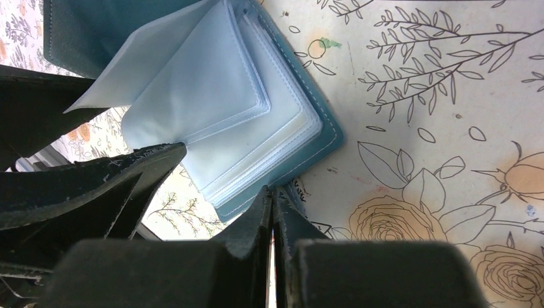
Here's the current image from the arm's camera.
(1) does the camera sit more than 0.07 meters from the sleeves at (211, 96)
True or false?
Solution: True.
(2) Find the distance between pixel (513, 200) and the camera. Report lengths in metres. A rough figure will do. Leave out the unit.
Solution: 0.09
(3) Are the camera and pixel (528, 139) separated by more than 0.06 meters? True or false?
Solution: True.
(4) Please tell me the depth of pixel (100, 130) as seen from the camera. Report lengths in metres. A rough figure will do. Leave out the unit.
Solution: 0.27
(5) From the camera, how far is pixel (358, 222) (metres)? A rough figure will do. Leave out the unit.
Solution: 0.13
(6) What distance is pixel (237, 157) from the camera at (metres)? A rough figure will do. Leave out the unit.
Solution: 0.15
